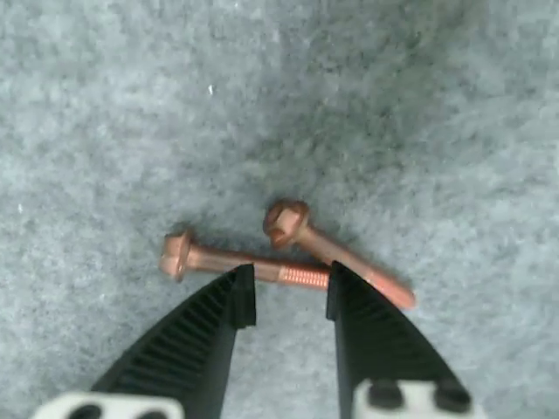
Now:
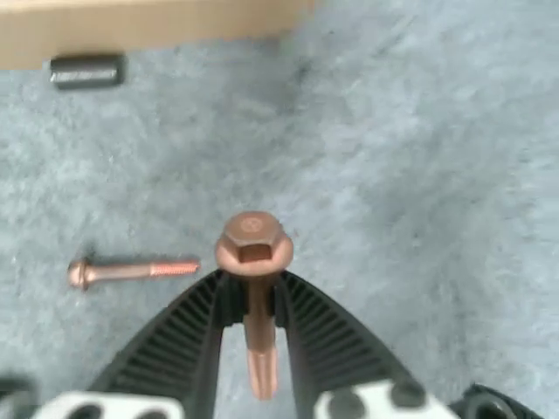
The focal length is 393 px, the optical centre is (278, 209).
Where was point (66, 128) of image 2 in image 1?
[149, 11]
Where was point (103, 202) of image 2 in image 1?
[177, 157]
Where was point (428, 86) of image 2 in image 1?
out of view
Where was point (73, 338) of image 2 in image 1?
[88, 332]
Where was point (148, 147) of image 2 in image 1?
[275, 87]
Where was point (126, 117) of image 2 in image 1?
[255, 20]
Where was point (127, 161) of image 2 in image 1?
[235, 100]
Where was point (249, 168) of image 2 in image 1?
[421, 167]
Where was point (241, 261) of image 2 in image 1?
moved
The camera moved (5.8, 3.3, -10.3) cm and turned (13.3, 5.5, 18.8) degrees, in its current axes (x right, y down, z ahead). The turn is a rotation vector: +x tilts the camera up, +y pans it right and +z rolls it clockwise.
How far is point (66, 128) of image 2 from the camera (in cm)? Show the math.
Same point in image 1: (149, 11)
Lens distortion: small
With the camera's turn undone = (149, 11) rotated by (-13.3, -5.5, -18.8) degrees = (76, 163)
Disparity in y = 163 - 128 = 35 px
Pixels from centre = 163 - 209 = -46 px
Depth = (focal length × move down - pixels from centre × move ahead) / disparity = (393 × 3.3 - (-46) × (-10.3)) / 35 = (1296.9 - 473.8) / 35 = 823.1 / 35 = 23.5 cm
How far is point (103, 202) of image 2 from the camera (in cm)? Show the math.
Same point in image 1: (177, 157)
Lens distortion: small
With the camera's turn undone = (177, 157) rotated by (-13.3, -5.5, -18.8) degrees = (139, 290)
Disparity in y = 290 - 202 = 88 px
Pixels from centre = 290 - 209 = 81 px
Depth = (focal length × move down - pixels from centre × move ahead) / disparity = (393 × 3.3 - 81 × (-10.3)) / 88 = (1296.9 - (-834.3)) / 88 = 2131.2 / 88 = 24.2 cm
